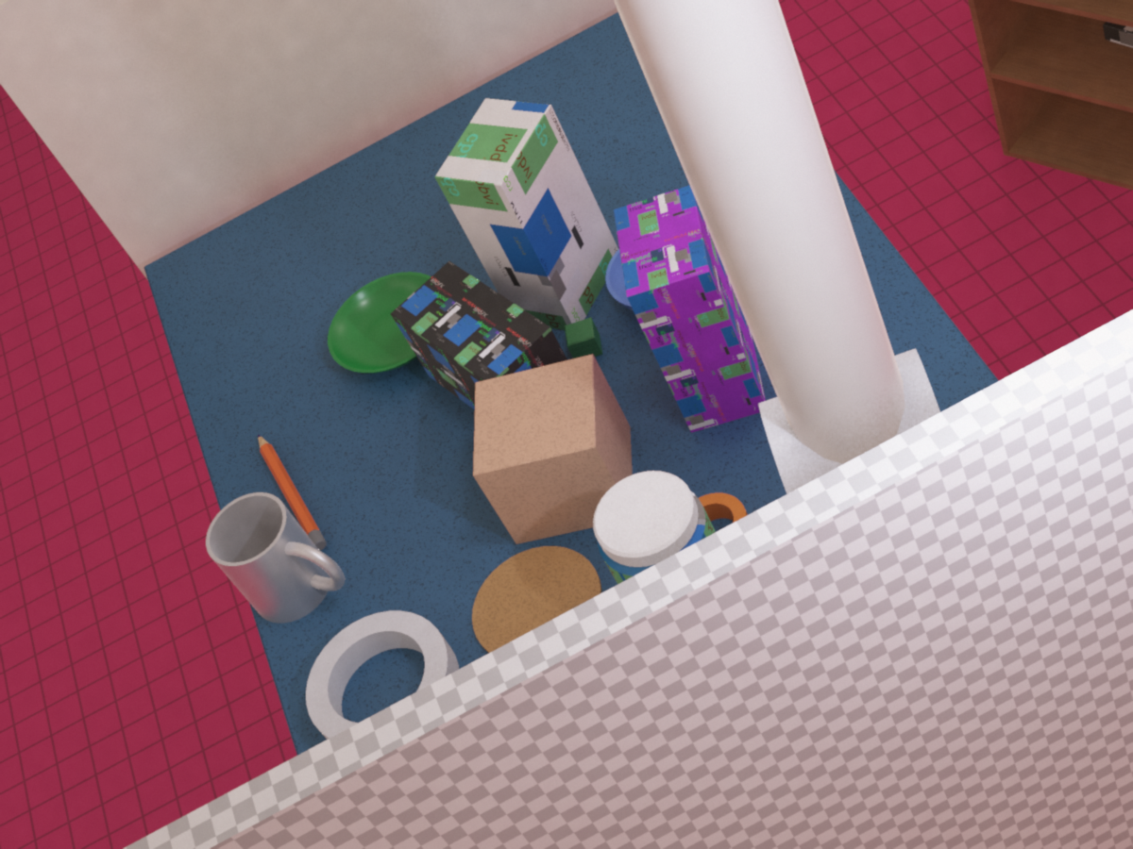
Behind the box seen at (549, 446), at a greater camera distance, sits the bowl seen at (372, 325), by 0.27m.
Behind the surface at (573, 565), at a greater camera distance, sits the surface at (1035, 20), by 1.19m.
Behind the surface at (565, 389), at a greater camera distance, sits the surface at (376, 374), by 0.21m.
The pencil seen at (291, 493) appears at a camera distance of 1.53m.
The surface at (573, 565) and the bowl seen at (372, 325) sit about 0.34m from each other.
From the viewpoint of this photo, the cube seen at (583, 339) is 1.51m away.
The z-distance from the camera to the surface at (255, 603) is 1.45m.
The distance from the cube seen at (583, 339) to the box seen at (549, 446) is 0.17m.
